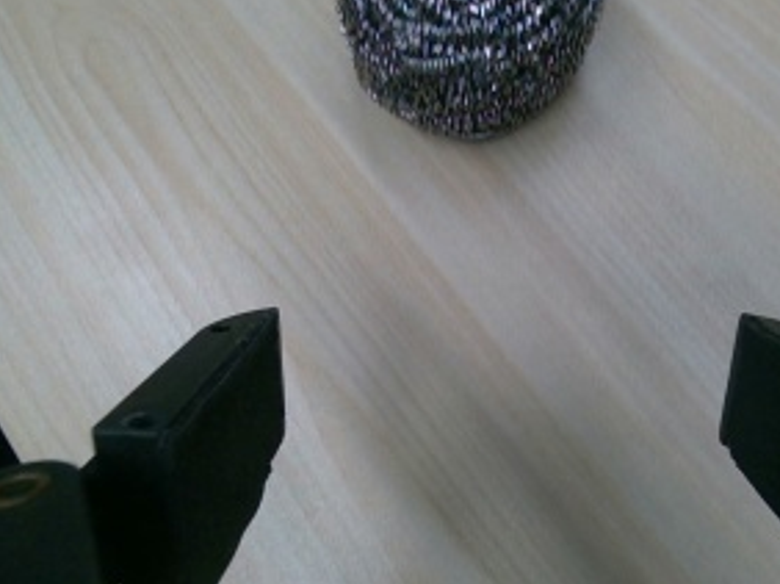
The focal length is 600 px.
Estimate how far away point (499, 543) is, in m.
0.133
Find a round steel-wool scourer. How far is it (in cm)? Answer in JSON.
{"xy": [468, 34], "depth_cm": 11.5}
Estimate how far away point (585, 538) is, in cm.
13.2
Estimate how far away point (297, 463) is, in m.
0.138
